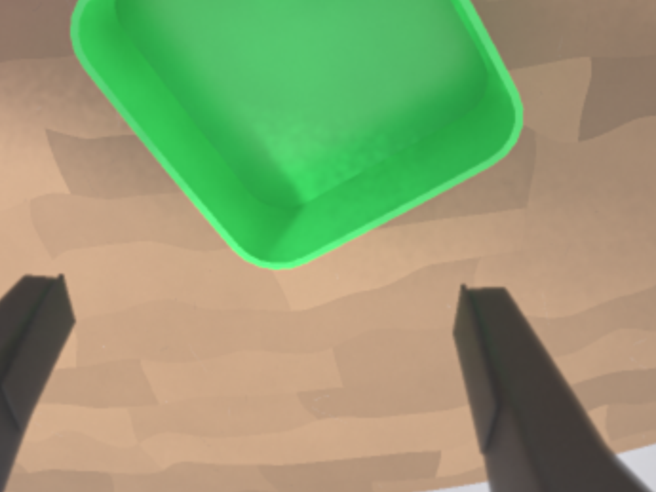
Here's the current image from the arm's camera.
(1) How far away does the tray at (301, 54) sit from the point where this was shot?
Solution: approximately 22.6 centimetres
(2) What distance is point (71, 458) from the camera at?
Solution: approximately 38.5 centimetres
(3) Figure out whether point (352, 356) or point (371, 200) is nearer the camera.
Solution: point (371, 200)
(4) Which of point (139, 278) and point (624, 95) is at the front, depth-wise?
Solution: point (624, 95)
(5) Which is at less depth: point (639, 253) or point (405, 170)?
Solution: point (405, 170)
